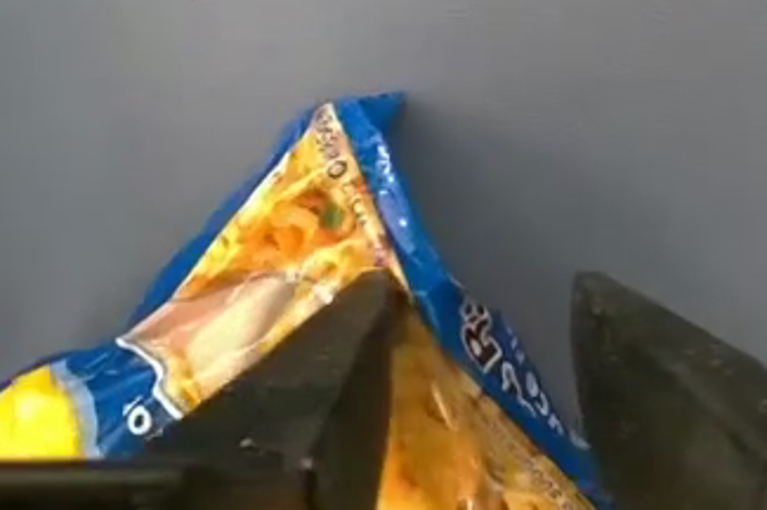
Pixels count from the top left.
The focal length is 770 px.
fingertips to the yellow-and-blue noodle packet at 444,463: 0.023 metres
